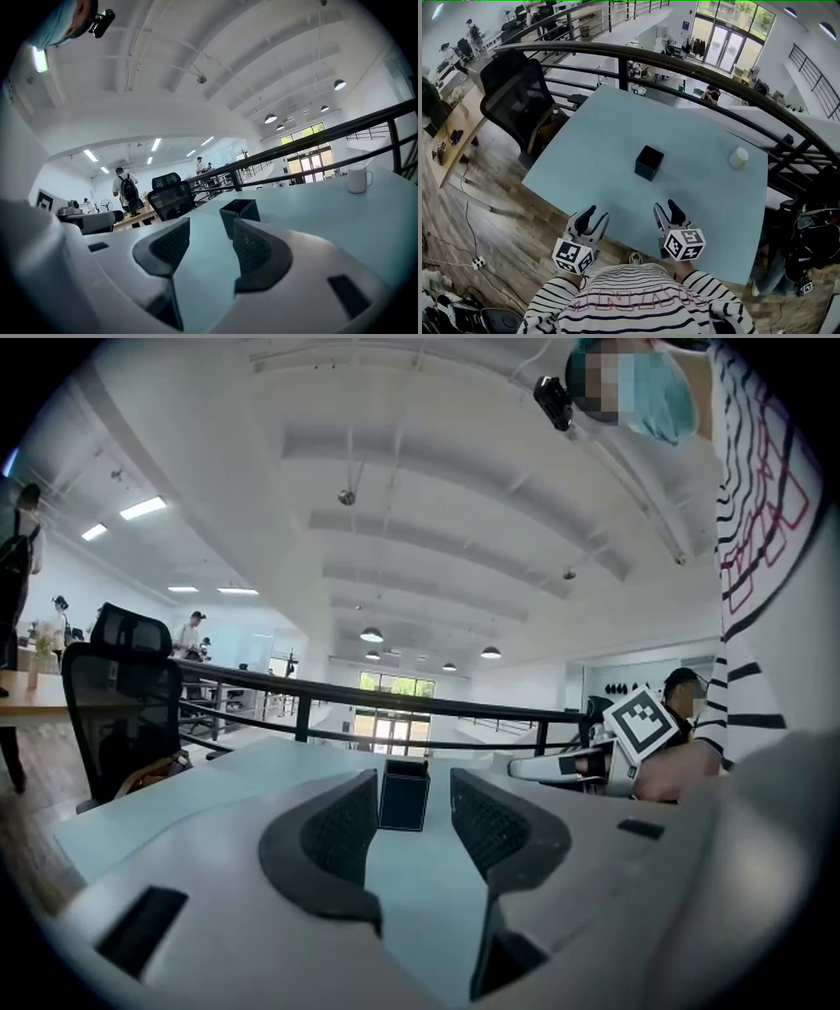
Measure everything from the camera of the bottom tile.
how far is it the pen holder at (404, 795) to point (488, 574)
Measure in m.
4.86
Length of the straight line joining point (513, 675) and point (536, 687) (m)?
0.89
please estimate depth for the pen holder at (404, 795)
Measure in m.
0.34
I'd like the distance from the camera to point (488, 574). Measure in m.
4.16
